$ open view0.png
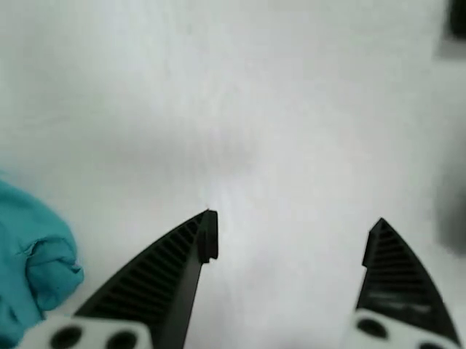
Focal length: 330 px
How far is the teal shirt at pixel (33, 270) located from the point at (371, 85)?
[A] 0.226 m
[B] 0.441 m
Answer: [A]
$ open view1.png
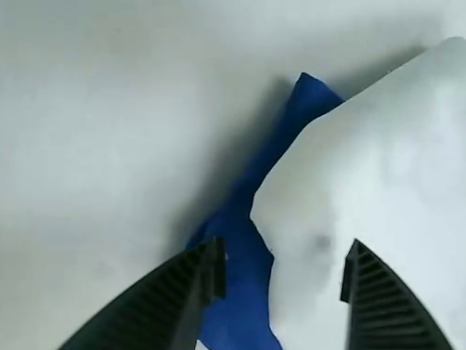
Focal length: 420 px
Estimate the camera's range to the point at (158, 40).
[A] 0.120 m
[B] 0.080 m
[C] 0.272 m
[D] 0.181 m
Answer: [D]
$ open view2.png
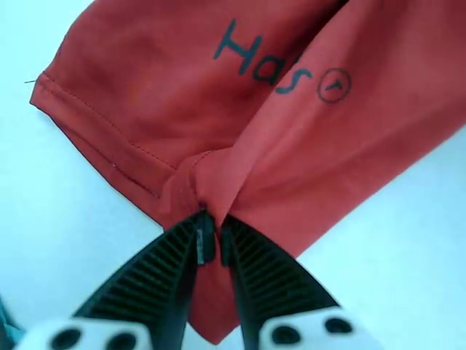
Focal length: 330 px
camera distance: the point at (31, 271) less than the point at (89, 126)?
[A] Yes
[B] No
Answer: [B]
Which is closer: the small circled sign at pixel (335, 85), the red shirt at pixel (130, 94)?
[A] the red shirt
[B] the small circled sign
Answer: [B]
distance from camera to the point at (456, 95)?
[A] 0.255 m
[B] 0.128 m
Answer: [B]
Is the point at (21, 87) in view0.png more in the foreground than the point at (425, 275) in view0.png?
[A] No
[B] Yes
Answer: [A]
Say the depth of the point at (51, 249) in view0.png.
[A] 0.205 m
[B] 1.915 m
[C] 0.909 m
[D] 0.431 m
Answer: [A]
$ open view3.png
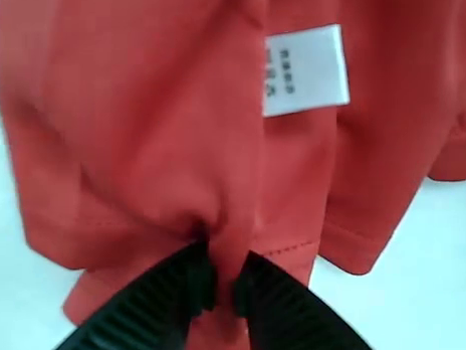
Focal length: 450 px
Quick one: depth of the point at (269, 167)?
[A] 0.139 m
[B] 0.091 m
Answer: [A]
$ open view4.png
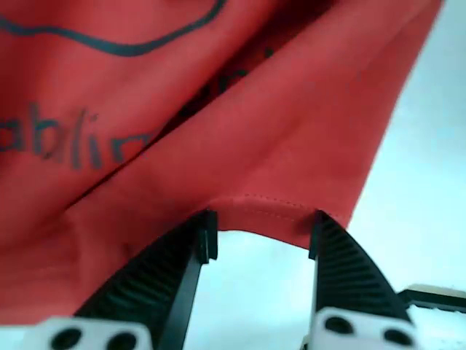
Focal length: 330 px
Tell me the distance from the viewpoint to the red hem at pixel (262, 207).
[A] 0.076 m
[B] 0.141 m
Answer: [B]
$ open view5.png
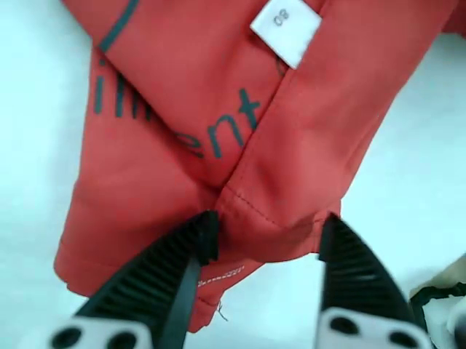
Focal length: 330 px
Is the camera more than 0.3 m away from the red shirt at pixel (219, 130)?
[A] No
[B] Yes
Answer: [A]
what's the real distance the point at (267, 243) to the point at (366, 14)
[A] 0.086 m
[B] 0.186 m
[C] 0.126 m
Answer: [A]
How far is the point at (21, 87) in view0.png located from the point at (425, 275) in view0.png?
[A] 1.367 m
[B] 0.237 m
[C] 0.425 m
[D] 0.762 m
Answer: [B]
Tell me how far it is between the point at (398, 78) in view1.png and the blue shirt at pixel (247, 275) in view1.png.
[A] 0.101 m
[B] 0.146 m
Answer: [A]
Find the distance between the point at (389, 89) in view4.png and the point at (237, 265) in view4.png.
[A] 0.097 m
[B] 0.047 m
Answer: [A]
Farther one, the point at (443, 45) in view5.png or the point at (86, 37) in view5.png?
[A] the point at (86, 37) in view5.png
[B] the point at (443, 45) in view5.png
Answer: [B]
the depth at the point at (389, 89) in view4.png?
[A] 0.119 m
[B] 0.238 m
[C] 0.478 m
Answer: [A]
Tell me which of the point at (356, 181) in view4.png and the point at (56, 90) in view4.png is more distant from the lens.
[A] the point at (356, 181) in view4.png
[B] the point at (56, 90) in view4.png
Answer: [A]
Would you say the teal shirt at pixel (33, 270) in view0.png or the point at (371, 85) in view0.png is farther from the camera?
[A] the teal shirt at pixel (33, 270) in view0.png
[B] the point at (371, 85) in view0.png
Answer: [A]
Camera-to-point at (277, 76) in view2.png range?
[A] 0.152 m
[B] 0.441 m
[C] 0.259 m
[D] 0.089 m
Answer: [A]
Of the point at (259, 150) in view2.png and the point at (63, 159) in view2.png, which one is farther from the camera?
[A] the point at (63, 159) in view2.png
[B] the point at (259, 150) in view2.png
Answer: [A]
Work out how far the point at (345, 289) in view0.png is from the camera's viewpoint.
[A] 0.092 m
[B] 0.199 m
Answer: [B]
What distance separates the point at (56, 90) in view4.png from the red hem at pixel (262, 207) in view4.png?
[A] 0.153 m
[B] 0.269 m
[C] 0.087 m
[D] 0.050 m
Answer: [C]
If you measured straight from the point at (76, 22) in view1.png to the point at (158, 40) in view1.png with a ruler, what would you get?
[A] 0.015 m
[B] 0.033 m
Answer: [B]
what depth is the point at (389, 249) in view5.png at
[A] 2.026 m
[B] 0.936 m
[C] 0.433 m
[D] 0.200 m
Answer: [D]
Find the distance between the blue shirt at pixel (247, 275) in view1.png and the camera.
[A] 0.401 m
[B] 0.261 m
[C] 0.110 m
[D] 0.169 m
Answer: [D]
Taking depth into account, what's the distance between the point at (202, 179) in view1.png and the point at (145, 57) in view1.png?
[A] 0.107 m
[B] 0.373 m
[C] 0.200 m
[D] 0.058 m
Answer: [D]
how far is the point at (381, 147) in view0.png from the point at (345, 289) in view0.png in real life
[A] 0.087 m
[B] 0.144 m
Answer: [A]
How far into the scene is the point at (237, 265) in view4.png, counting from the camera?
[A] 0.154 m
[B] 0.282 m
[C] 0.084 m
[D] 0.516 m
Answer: [A]
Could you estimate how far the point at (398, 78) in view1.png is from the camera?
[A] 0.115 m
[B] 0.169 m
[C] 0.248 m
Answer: [B]
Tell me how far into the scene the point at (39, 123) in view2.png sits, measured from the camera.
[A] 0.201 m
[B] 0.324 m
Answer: [A]
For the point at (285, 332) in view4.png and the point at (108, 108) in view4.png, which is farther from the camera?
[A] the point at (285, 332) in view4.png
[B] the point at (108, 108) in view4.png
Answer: [A]
